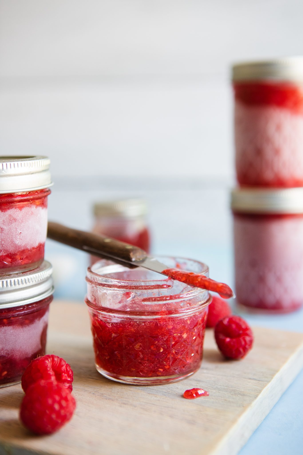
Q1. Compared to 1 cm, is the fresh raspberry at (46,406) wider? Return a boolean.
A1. true

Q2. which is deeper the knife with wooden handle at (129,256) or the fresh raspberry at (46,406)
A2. the knife with wooden handle

